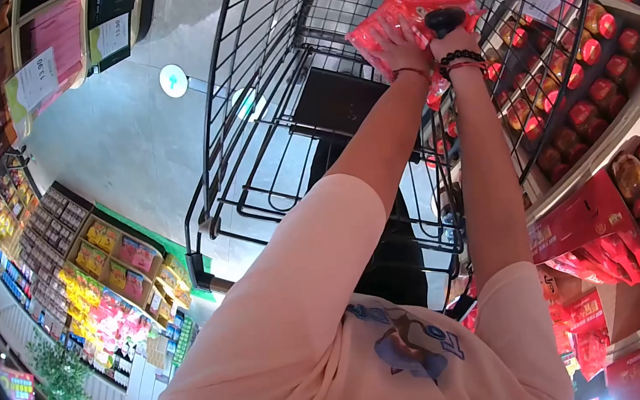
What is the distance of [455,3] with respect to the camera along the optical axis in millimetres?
353

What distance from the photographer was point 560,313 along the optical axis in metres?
0.339

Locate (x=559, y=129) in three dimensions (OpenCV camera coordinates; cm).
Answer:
(53.8, -16.1, 39.7)

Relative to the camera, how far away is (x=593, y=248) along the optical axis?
234mm

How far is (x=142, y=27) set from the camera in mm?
820

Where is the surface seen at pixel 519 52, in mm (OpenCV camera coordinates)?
(624, -482, 566)

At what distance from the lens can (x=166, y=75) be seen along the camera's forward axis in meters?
1.057

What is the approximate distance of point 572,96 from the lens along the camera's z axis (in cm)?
34.5

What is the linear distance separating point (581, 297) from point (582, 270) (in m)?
0.211

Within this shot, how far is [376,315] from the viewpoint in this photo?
20.1 centimetres

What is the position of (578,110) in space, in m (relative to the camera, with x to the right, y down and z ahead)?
(0.564, -0.201, 0.341)

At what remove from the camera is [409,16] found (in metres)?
0.392

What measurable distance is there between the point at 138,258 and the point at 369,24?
2.917m

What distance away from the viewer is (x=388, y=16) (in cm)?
40.0

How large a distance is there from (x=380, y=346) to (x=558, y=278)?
58.5 centimetres
